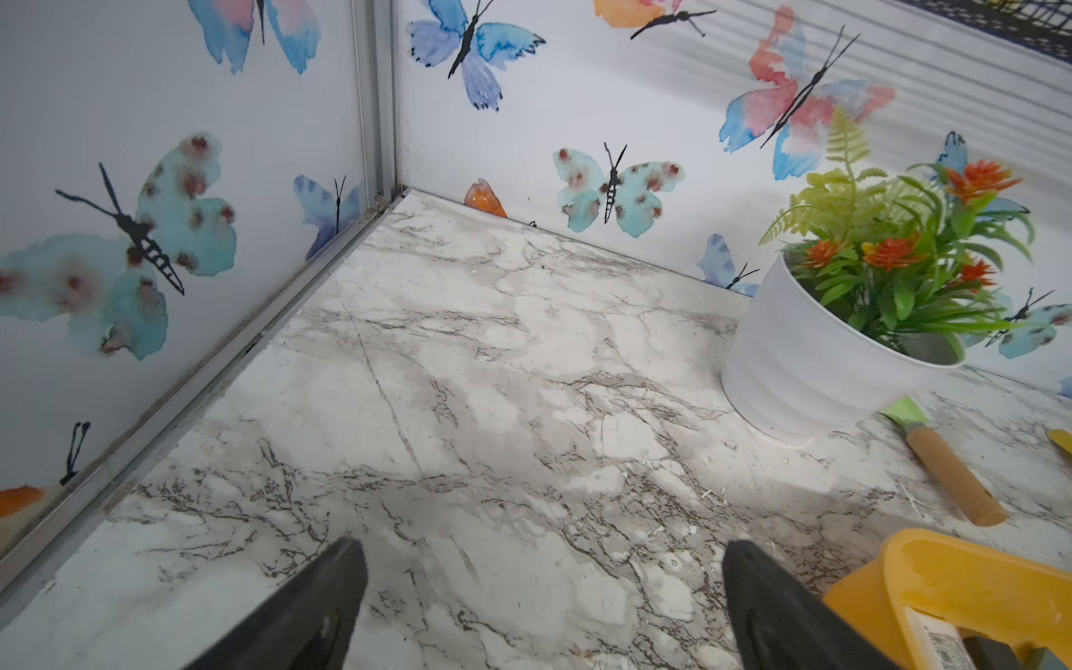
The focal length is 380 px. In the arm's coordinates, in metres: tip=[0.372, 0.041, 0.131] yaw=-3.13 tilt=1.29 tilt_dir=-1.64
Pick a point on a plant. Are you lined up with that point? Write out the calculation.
Plant: at (811, 358)
Where the gripper would land, going straight down: (476, 654)
Offset right in the picture ≈ 0.202 m
Offset up in the picture ≈ 0.146 m
Picture right, in the arm's axes = (cos(yaw), sin(yaw)) = (cos(-3.13), sin(-3.13)) = (-1.000, -0.012)
Picture up, in the arm's axes = (-sin(yaw), cos(yaw)) = (0.012, -1.000)
Move = offset right * picture right + offset up * picture up = 0.202 * (-1.000, -0.012) + 0.146 * (0.012, -1.000) = (-0.200, -0.148) m
Target = tip + move = (0.372, 0.041) + (-0.200, -0.148) = (0.172, -0.107) m
Distance to move = sqrt((-0.200)^2 + (-0.148)^2) = 0.249 m
Lined up (within 0.02 m)? 0.249 >= 0.02, so no
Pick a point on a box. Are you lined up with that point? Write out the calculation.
Box: at (957, 573)
Where the gripper would land, going straight down: (476, 654)
Offset right in the picture ≈ 0.274 m
Offset up in the picture ≈ 0.038 m
Picture right, in the arm's axes = (cos(yaw), sin(yaw)) = (cos(-3.13), sin(-3.13)) = (-1.000, -0.012)
Picture up, in the arm's axes = (-sin(yaw), cos(yaw)) = (0.012, -1.000)
Move = offset right * picture right + offset up * picture up = 0.274 * (-1.000, -0.012) + 0.038 * (0.012, -1.000) = (-0.274, -0.041) m
Target = tip + move = (0.372, 0.041) + (-0.274, -0.041) = (0.098, 0.000) m
Distance to move = sqrt((-0.274)^2 + (-0.041)^2) = 0.277 m
Lined up (within 0.02 m)? 0.277 >= 0.02, so no
